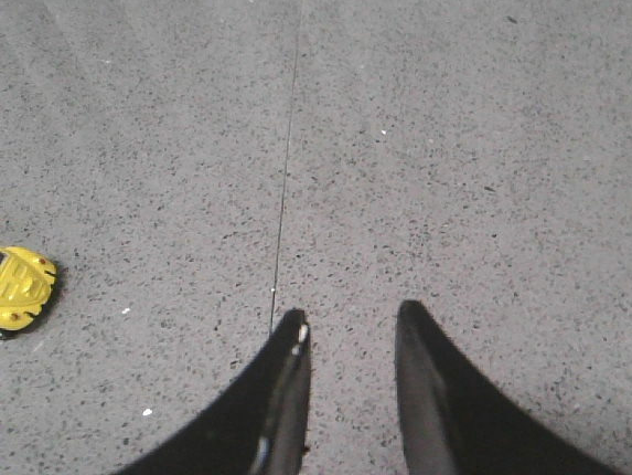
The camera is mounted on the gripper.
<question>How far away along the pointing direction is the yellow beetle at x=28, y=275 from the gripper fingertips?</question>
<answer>approximately 15.8 cm</answer>
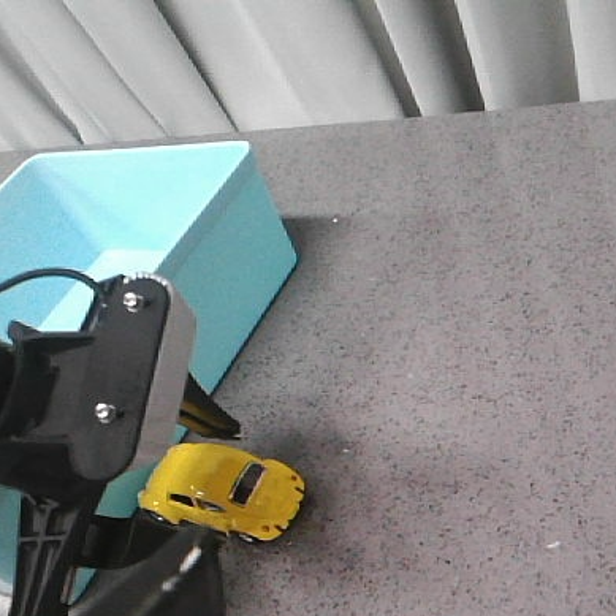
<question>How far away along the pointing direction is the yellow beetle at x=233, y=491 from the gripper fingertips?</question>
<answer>approximately 27.7 cm</answer>
